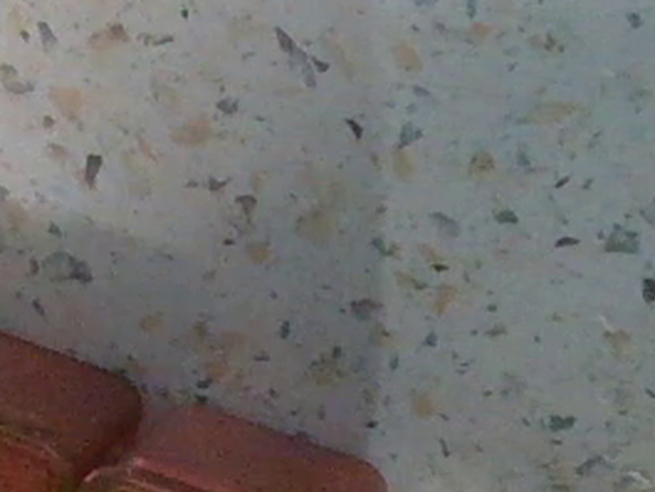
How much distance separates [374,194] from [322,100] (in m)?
0.011

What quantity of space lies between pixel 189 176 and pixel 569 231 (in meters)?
0.040

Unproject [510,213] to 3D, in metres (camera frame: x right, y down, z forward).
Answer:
(0.018, -0.003, 0.099)

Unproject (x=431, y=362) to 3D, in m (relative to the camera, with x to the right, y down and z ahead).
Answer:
(0.011, 0.012, 0.103)

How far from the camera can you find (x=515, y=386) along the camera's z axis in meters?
0.102

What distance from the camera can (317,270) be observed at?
10.3cm

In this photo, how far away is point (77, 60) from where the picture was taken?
103 millimetres

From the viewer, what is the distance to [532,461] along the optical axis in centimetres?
10.3

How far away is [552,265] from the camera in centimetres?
9.9

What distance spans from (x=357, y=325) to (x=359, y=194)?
0.046 ft

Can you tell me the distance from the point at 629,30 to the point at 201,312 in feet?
0.172

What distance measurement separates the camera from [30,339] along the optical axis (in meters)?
0.111

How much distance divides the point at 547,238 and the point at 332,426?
31 mm

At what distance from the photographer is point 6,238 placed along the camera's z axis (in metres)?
0.109

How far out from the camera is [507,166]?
9.8cm

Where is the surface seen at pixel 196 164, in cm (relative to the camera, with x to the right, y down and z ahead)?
(-1.4, -0.9, 10.3)

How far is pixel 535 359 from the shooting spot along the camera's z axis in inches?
3.98
